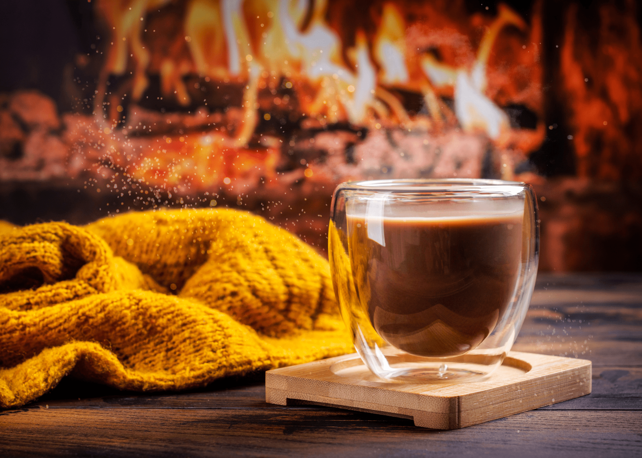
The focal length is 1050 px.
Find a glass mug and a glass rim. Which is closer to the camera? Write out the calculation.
Glass mug: at (434, 273), depth ≈ 42.4 cm
Glass rim: at (431, 185), depth ≈ 48.8 cm
Depths: 42.4 < 48.8
Answer: glass mug
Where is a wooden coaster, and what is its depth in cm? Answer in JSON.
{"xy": [434, 398], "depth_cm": 40.6}
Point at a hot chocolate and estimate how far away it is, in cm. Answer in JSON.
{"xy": [436, 278], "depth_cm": 42.4}
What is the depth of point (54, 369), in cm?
46.0
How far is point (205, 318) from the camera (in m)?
0.512
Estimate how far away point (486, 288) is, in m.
0.431
